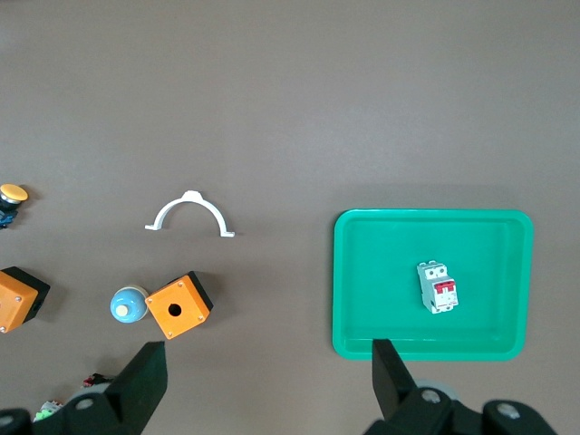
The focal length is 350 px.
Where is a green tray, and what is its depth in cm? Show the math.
Location: (482, 245)
Opposite edges: (333, 285), (528, 285)
Size in pixels = 528 - 333 = 195 px
Actual size ≈ 32.8 cm
Depth = focal length · actual size / size in pixels = 350 · 32.8 / 195 = 58.9 cm
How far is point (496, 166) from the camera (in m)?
0.594
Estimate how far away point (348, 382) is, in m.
0.642
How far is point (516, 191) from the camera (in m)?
0.598
